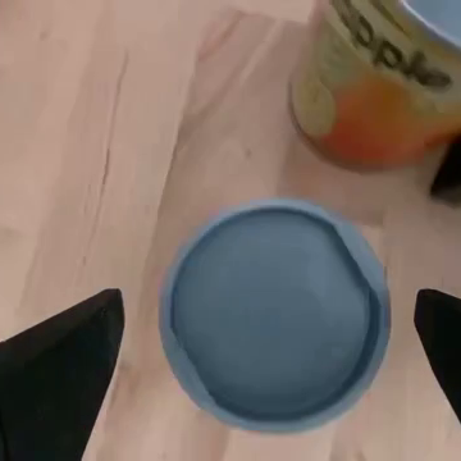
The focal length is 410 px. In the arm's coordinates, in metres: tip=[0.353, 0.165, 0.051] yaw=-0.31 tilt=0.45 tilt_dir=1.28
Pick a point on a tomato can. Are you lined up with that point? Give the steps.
Tomato can: pixel (416, 65)
Spot straight below the gripper: (273, 298)
Gap right in the image ≈ 0.028 m
Gap up in the image ≈ 0.051 m
Image right, in the arm's axes = (cos(yaw), sin(yaw)) = (cos(-0.31), sin(-0.31)) = (0.952, -0.305)
Image up, in the arm's axes = (-sin(yaw), cos(yaw)) = (0.305, 0.952)
Move = gap right · image right + gap up · image up = 0.028 · (0.952, -0.305) + 0.051 · (0.305, 0.952) = (0.042, 0.040) m
Target = tip + move = (0.353, 0.165) + (0.042, 0.040) = (0.395, 0.205) m
Length of the move = √(0.042² + 0.040²) = 0.058 m
Lined up (within 0.02 m)? 0.058 ≥ 0.02, so no
